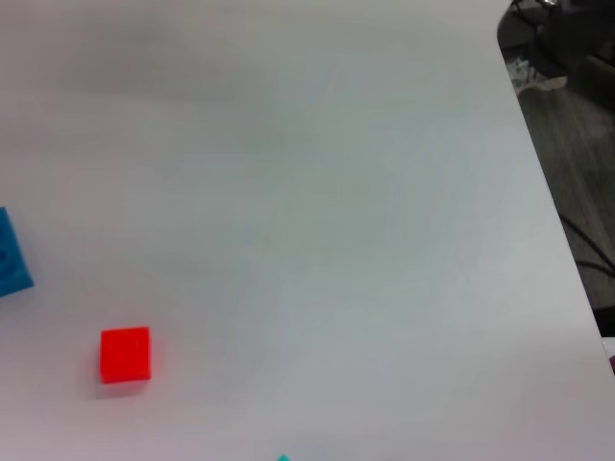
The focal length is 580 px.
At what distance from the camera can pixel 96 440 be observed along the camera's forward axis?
18.9 cm

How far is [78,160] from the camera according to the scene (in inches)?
9.74

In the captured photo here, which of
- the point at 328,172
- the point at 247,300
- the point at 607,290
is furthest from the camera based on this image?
the point at 607,290

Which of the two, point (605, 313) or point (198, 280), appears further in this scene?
point (605, 313)

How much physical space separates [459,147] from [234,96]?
4.36 inches

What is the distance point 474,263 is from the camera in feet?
0.81

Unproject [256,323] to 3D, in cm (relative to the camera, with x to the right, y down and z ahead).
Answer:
(-1.7, 3.3, 21.8)

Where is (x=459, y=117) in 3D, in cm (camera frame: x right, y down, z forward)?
(7.9, -5.9, 29.4)

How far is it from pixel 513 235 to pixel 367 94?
3.92 inches

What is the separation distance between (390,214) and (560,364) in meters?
0.09

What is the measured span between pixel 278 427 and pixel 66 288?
0.09m

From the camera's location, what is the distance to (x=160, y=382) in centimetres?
20.2

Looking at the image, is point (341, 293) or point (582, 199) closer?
point (341, 293)

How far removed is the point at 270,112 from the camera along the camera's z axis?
0.28m

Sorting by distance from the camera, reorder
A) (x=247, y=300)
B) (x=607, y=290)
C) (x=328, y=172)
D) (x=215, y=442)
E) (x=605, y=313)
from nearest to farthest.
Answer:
1. (x=215, y=442)
2. (x=247, y=300)
3. (x=328, y=172)
4. (x=605, y=313)
5. (x=607, y=290)

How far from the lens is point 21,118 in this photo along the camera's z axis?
25.5 cm

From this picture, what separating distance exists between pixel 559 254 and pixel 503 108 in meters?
0.09

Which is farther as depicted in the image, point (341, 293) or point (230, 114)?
point (230, 114)

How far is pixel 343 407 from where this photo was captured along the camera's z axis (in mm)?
206

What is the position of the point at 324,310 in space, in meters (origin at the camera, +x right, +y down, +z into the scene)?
(0.009, 0.029, 0.225)

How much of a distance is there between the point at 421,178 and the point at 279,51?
101 millimetres

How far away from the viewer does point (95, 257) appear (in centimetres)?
22.4

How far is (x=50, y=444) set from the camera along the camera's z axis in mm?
186
